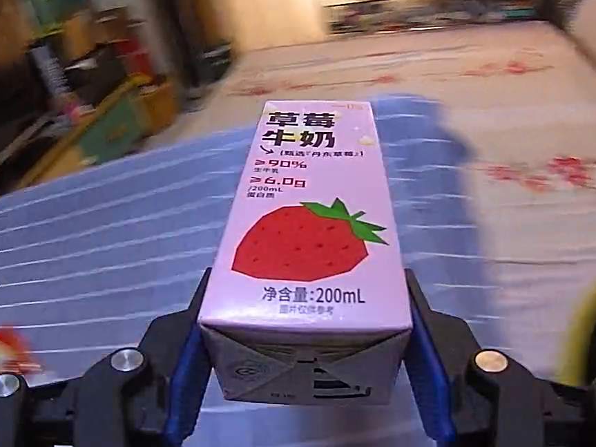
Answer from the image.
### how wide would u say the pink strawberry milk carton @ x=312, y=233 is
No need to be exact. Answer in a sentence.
I'd put it at 5 centimetres.

